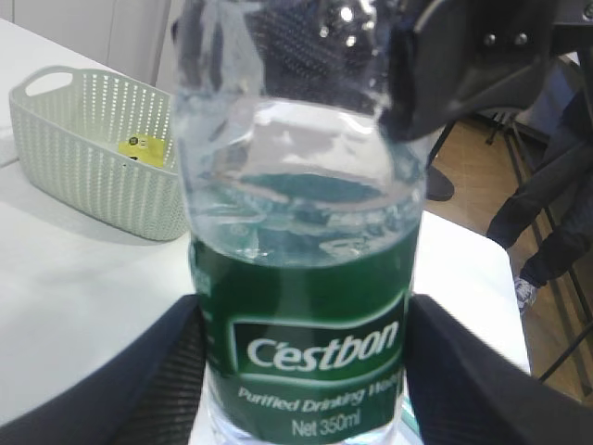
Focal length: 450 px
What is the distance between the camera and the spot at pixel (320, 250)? It's roughly 98 mm from the lens.
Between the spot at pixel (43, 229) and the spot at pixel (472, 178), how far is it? Around 2798 mm, point to point.
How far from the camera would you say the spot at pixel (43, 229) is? About 429 mm.
